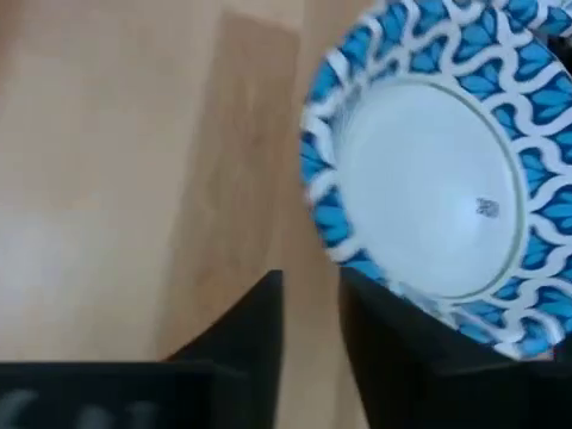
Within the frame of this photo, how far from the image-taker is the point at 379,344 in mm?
76

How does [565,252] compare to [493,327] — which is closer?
[493,327]

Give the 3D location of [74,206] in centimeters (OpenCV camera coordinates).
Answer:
(-9.5, -0.3, 16.9)

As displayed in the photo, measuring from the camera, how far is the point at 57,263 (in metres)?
0.163

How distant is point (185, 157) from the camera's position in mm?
189

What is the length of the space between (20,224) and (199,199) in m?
0.077

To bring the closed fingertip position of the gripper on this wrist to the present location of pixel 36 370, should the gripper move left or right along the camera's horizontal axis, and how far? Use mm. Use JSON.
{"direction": "left", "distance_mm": 29}

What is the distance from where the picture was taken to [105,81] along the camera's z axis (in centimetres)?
18.4

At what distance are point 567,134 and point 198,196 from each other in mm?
211

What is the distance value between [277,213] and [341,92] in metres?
0.066

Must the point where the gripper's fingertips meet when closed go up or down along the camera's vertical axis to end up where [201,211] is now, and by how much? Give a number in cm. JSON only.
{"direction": "up", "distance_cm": 2.2}

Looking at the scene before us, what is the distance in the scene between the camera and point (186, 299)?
6.95 inches

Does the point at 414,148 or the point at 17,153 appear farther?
the point at 414,148

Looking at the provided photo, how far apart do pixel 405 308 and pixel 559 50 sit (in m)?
0.267

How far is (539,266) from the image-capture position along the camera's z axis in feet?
0.708

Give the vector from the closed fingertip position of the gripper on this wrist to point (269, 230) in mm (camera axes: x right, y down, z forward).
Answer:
(-15, -12, 85)

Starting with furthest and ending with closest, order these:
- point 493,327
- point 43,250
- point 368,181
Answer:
1. point 368,181
2. point 493,327
3. point 43,250

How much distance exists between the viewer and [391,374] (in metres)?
0.070

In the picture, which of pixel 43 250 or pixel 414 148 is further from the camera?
pixel 414 148

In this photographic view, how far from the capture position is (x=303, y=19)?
22.6cm

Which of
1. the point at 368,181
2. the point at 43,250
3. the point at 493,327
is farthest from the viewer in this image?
the point at 368,181

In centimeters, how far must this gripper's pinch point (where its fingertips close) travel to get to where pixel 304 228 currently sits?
9.2

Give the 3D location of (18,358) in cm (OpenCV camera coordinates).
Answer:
(-10.9, 5.9, 15.2)

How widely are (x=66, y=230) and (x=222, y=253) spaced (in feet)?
0.229

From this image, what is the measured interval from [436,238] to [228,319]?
6.91 inches

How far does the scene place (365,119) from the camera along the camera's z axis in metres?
0.212

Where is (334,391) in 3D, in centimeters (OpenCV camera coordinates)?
(2.4, 8.8, 19.0)
